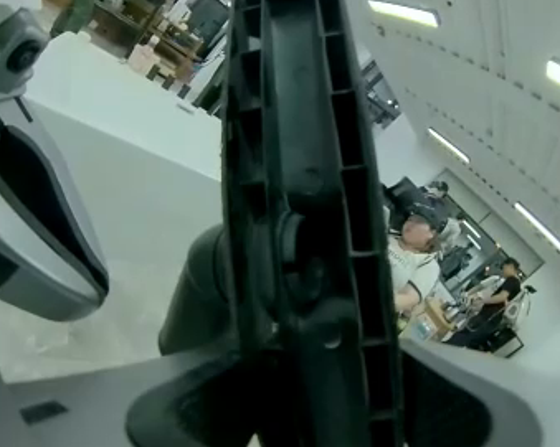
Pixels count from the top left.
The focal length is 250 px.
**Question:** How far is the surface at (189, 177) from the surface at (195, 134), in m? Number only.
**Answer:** 0.339

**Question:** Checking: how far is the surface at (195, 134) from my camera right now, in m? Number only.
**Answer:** 1.169

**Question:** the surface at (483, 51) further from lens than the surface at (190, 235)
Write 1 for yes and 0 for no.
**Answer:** 1

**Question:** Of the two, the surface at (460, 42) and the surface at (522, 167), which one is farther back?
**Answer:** surface at (522, 167)

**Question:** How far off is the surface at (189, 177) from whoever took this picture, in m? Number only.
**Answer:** 0.948

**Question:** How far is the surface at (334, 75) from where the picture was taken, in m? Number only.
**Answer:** 0.091

